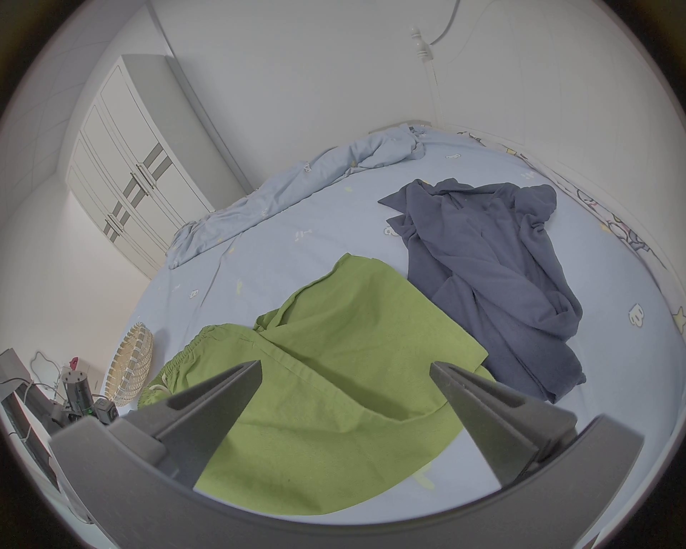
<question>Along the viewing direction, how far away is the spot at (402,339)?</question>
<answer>Its depth is about 19.0 cm.</answer>
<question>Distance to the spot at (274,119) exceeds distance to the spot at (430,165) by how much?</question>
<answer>Something like 62.3 cm.</answer>
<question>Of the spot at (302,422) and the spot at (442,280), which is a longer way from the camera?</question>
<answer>Farther: the spot at (442,280)</answer>
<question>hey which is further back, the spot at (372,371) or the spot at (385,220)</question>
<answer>The spot at (385,220) is further away.</answer>
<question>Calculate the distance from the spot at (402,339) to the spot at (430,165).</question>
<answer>Approximately 54.2 cm.</answer>
